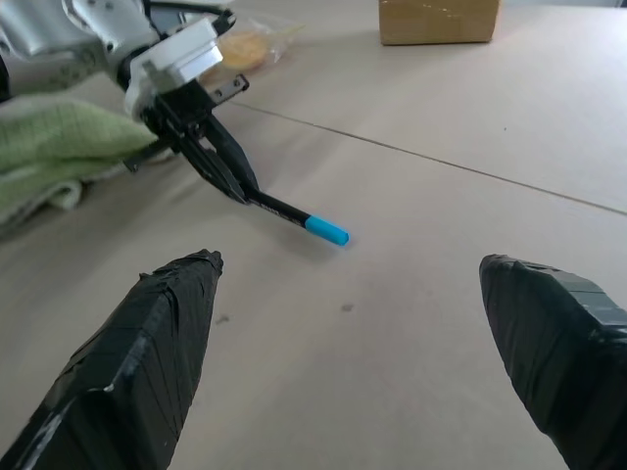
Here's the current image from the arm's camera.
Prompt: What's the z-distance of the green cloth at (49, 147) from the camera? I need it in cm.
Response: 31.7cm

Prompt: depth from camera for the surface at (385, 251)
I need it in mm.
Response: 247mm

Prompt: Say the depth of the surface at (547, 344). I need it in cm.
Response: 7.0cm

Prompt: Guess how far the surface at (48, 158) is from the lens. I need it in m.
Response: 0.324m

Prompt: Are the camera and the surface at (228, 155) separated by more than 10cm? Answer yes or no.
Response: Yes

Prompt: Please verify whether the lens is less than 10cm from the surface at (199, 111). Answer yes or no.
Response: No

